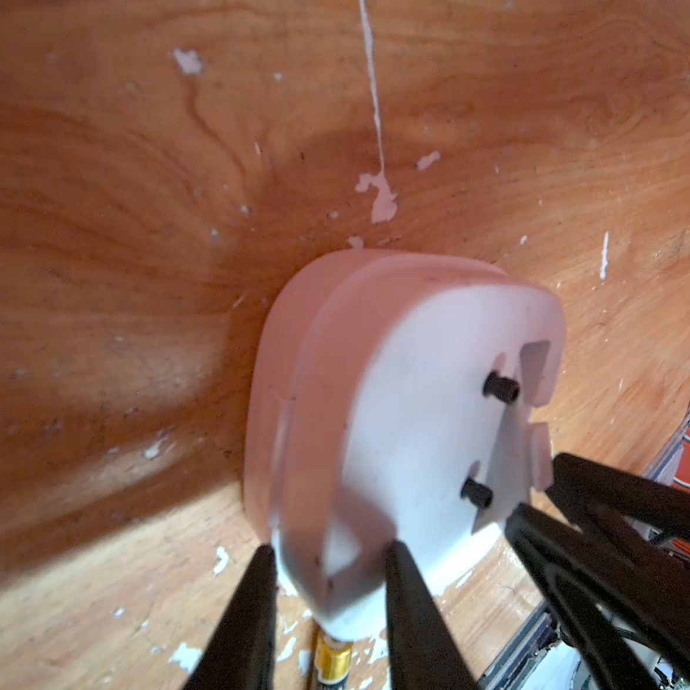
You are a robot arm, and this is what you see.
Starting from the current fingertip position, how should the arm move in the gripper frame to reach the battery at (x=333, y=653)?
Right 0.1 centimeters, down 7.5 centimeters, forward 1.9 centimeters.
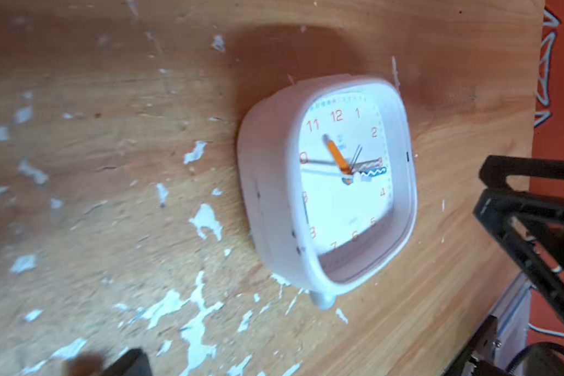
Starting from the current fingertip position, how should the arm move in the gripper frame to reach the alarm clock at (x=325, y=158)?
Left 0.5 centimeters, up 1.1 centimeters, forward 9.0 centimeters.
